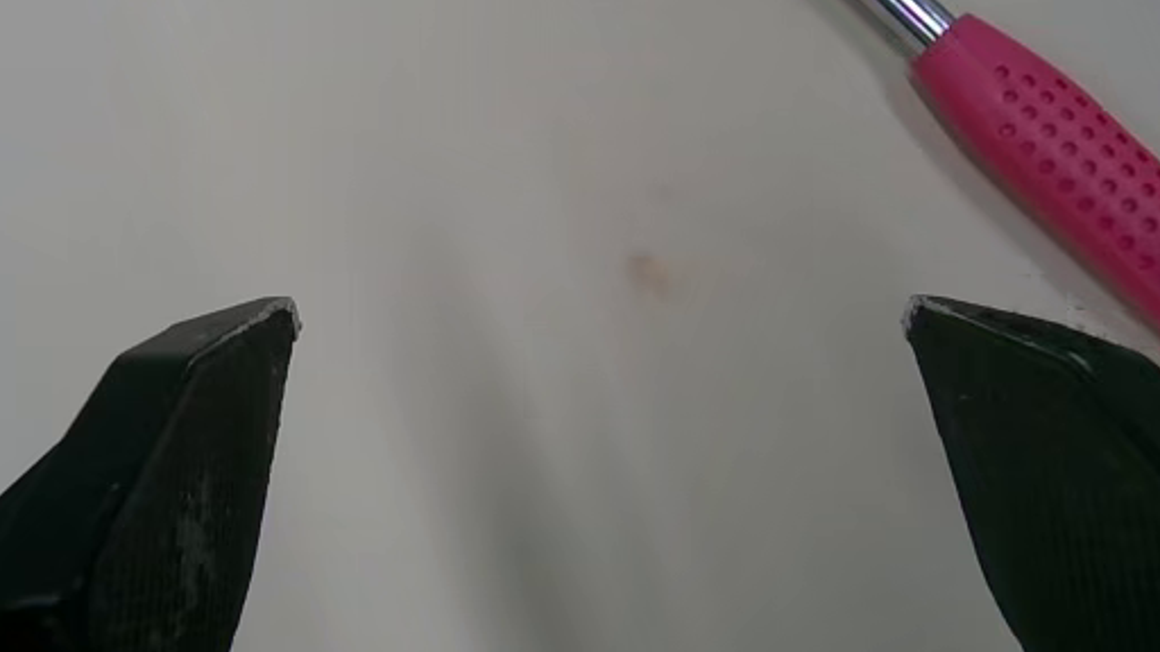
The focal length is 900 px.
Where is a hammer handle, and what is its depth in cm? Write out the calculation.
Pixel: (1099, 191)
Edge pixels: (1072, 248), (1158, 159)
Span in pixels = √((1158 − 1072)² + (248 − 159)²) = 124 px
Real span ≈ 2.1 cm
Distance = focal length × real span ÷ span in pixels = 900 × 2.1 ÷ 124 = 15.2 cm
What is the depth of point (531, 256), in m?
0.18
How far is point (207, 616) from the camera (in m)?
0.07
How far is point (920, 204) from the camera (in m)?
0.17
